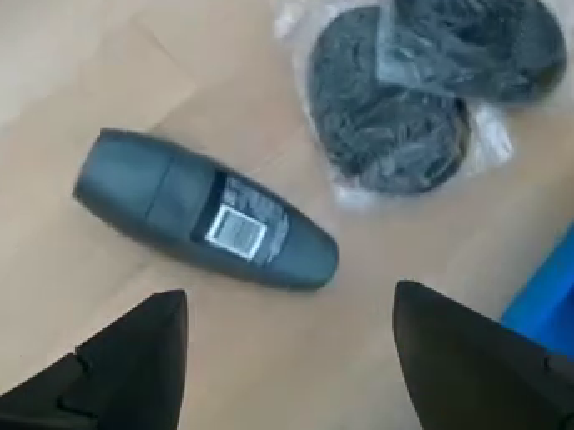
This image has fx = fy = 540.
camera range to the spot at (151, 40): 10 inches
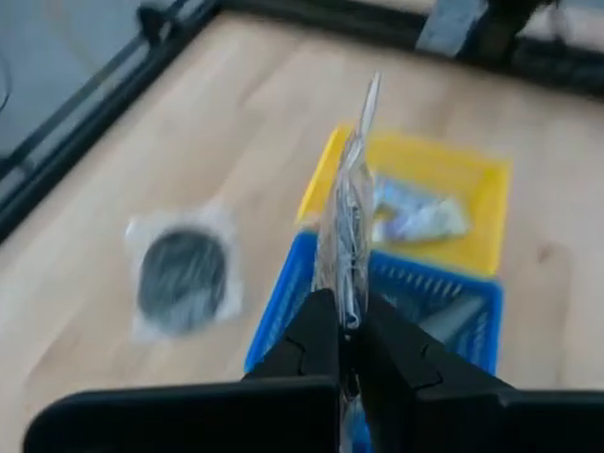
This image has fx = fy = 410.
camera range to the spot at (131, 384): 12 inches
